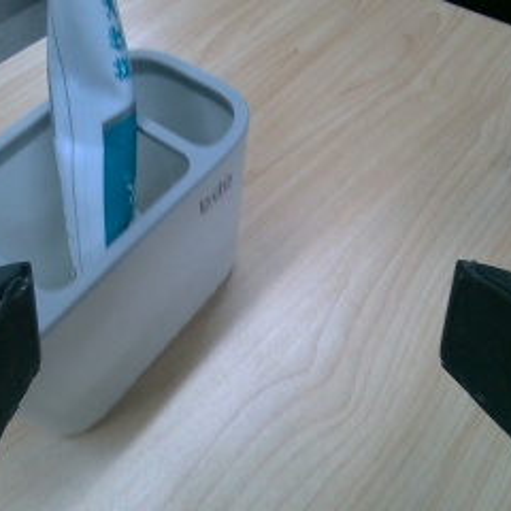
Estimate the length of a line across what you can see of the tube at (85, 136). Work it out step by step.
True span ≈ 3.0 cm
Edge pixels: (56, 138), (135, 134)
Span in the image = √((135 − 56)² + (138 − 134)²) = 79 px
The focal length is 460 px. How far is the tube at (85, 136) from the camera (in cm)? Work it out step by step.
Distance = focal length × true span ÷ span in the image = 460 × 3.0 ÷ 79 = 17.5 cm
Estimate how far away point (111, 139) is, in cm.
17.5
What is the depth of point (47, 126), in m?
0.191
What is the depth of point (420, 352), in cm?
24.2
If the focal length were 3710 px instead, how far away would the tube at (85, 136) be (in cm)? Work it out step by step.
Distance = focal length × true span ÷ span in the image = 3710 × 3.0 ÷ 79 = 140.9 cm
